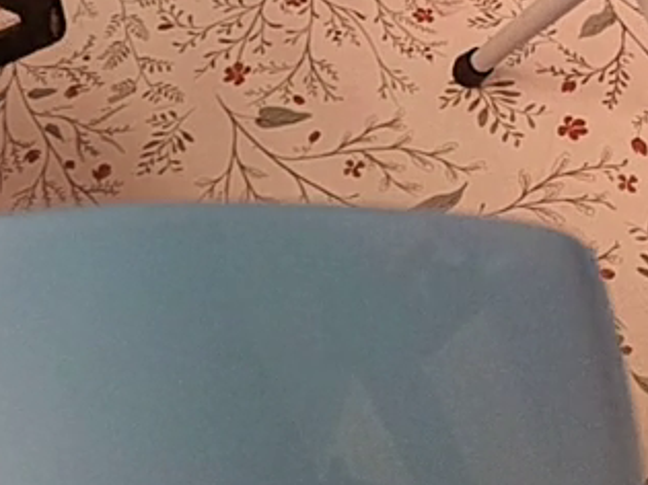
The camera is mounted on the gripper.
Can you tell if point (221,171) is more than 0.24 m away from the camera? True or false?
true

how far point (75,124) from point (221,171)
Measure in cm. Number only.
11.6

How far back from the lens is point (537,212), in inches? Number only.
13.7

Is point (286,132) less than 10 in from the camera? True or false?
false

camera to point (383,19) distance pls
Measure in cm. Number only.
43.7

